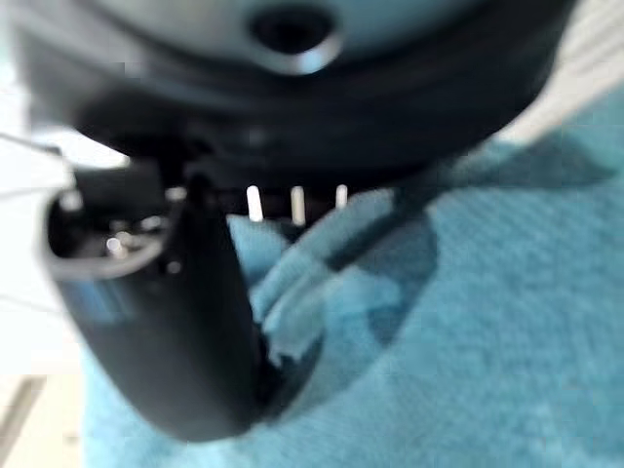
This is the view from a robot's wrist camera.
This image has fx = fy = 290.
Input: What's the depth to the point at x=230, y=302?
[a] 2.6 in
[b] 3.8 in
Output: a
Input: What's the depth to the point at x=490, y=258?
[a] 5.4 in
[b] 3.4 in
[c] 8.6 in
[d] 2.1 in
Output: b
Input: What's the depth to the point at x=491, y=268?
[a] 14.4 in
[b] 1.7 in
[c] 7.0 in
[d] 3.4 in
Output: d
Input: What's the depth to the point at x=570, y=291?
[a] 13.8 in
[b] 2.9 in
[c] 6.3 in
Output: b
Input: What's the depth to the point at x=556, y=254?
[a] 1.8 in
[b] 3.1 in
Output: b
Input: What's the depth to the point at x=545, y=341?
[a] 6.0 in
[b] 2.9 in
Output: b
